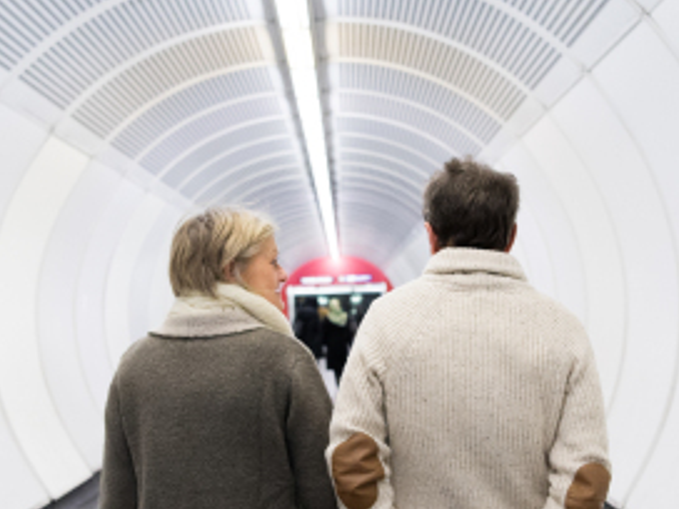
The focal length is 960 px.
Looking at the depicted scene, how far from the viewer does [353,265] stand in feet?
122

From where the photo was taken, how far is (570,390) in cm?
240

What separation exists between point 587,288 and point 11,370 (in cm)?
575

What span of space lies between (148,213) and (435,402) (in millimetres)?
11507

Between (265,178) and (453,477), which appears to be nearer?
(453,477)

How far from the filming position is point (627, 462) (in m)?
8.14

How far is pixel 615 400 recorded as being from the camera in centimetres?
894

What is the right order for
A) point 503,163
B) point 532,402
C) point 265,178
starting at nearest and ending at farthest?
point 532,402, point 503,163, point 265,178

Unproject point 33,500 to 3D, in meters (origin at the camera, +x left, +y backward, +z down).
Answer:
(2.73, -8.57, 2.20)

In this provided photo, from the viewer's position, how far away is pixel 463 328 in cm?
242

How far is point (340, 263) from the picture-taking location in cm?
3714

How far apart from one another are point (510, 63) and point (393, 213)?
1282 cm

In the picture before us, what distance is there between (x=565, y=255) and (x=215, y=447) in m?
8.64

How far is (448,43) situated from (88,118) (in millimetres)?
3482

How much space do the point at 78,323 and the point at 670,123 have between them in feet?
25.5

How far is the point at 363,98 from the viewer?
39.8ft

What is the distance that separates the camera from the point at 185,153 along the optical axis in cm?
1275

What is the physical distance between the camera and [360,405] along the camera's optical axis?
2.37 metres

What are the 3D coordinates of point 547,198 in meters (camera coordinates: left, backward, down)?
(-2.22, -10.26, -0.59)

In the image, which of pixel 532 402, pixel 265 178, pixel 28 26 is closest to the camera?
pixel 532 402

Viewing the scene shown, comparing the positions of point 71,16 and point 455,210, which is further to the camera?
point 71,16

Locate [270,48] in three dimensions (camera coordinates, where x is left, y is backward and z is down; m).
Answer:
(0.68, -9.75, -2.03)

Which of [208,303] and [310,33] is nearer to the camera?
[208,303]
